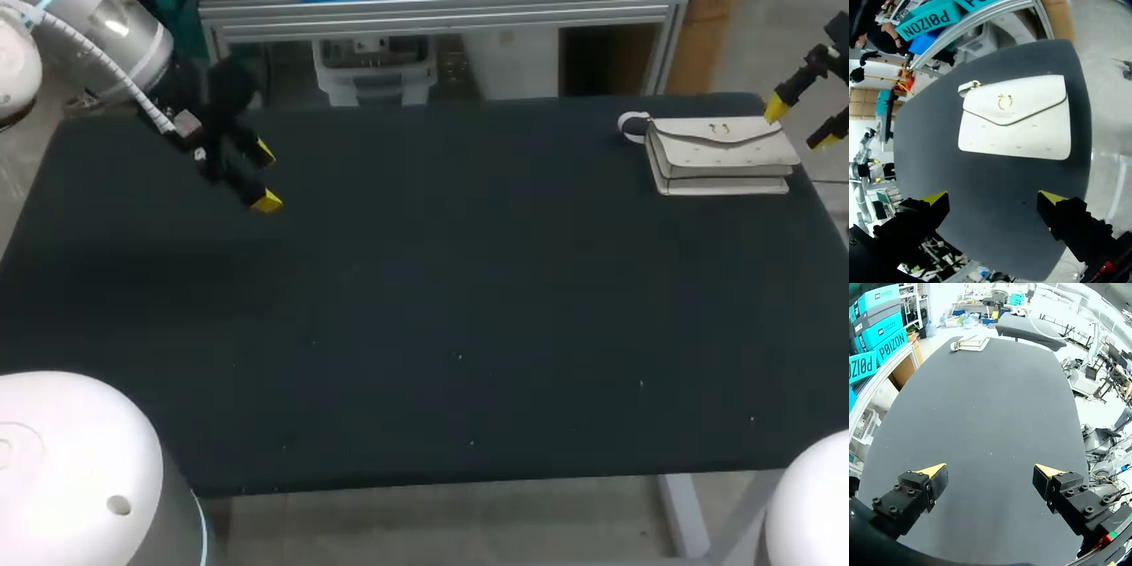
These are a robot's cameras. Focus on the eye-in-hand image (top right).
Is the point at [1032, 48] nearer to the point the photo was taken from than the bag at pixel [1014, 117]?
nope
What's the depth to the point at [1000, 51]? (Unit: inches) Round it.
11in
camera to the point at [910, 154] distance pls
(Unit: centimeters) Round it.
56cm
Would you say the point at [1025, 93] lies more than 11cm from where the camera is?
yep
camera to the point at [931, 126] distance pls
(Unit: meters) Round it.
0.43m
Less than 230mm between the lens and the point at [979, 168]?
nope
